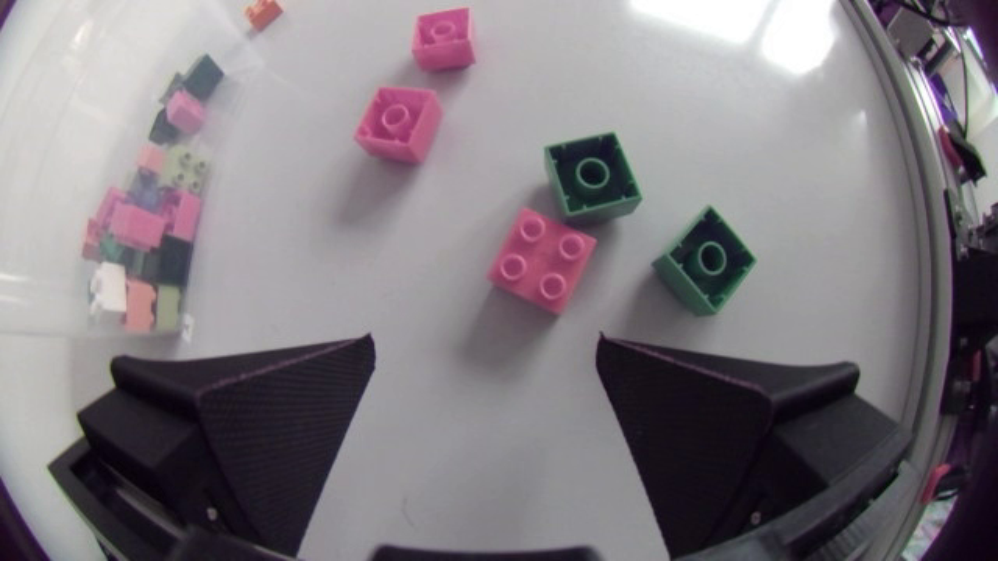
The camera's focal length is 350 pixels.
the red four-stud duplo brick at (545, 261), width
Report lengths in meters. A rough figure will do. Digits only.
0.03
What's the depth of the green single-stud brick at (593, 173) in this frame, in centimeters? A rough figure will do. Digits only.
14
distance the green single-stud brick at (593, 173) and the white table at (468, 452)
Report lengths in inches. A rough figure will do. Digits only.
5
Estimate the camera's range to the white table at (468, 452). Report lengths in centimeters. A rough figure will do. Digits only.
14
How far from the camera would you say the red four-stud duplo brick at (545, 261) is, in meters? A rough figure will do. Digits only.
0.13
